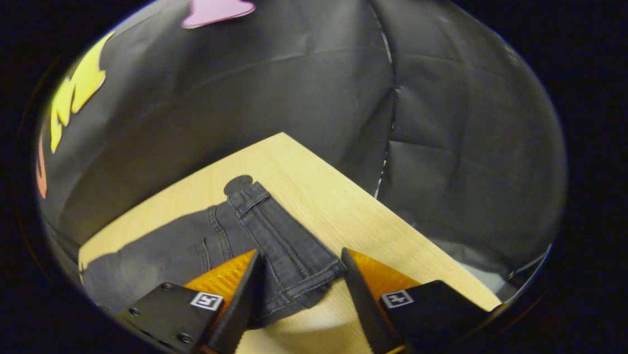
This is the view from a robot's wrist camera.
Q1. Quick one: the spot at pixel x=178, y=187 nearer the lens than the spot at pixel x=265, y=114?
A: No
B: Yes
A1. B

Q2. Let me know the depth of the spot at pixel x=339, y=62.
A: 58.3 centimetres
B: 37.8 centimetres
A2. B

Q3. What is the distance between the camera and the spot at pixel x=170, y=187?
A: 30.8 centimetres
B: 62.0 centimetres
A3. A

